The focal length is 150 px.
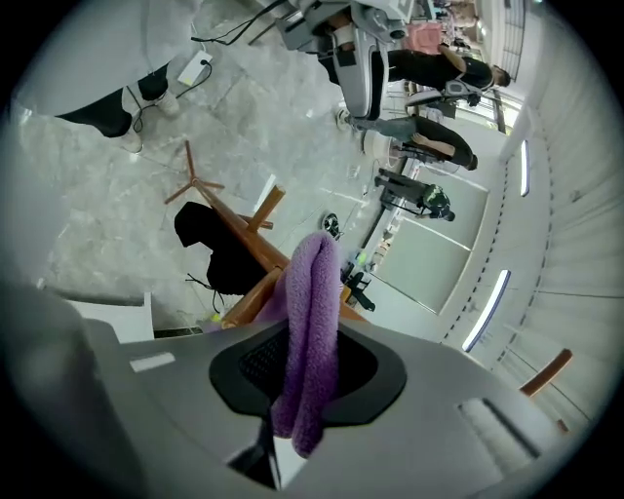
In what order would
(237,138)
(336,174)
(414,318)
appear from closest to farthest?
(237,138) < (336,174) < (414,318)

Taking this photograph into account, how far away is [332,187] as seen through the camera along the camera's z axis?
1.79 m

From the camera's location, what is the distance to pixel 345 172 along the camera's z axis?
5.977 ft

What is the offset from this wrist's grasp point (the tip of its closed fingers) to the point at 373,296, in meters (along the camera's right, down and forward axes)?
(1.490, 1.209, 3.232)

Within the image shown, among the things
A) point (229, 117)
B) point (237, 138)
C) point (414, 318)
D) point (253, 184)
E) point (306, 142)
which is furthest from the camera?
point (414, 318)

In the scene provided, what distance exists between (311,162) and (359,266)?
2.79m

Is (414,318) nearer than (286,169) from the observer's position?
No

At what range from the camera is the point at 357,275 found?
3272mm

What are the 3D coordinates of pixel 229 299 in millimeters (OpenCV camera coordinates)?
(-862, 569, 1368)

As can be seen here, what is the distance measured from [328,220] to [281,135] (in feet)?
3.70

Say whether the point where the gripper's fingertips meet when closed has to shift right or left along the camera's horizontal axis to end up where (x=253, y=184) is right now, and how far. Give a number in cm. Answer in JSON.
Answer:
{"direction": "left", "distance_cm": 45.6}

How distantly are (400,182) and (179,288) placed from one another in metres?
3.31

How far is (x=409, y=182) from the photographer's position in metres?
2.18

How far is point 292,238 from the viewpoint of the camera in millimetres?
1675

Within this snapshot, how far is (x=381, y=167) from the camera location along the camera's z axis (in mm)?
2492

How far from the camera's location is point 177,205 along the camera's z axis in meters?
0.72

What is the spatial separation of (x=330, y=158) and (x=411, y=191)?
5.342ft

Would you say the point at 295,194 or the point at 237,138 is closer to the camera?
the point at 237,138

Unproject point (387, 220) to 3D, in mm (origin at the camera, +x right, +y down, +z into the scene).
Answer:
(1835, -593, 3388)

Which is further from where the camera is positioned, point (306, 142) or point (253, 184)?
point (306, 142)

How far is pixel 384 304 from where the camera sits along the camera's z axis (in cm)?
316.8

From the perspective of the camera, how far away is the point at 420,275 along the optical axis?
2.97 meters

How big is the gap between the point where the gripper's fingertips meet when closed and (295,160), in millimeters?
1390

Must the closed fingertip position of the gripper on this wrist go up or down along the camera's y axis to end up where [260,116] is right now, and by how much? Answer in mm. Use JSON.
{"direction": "up", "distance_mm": 955}

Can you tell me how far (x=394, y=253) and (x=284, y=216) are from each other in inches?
119.99

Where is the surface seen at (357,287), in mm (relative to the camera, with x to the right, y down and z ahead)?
(990, 960, 3147)

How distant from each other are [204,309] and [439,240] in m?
4.39
